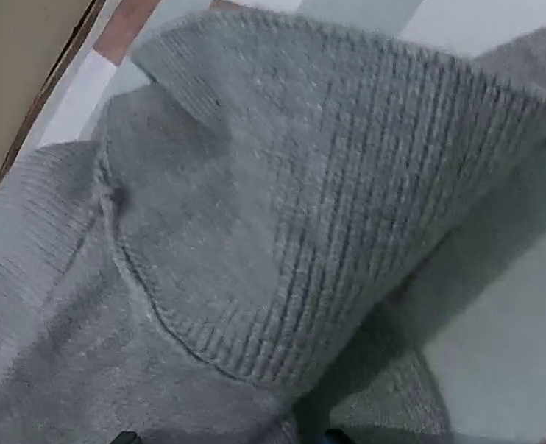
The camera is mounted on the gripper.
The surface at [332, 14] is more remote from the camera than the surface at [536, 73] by 84 mm.
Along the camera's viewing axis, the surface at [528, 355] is 129 mm out.
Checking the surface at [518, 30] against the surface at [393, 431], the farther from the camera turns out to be the surface at [518, 30].
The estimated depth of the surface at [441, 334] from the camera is 147 mm.
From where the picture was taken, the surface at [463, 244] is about 152 mm away.
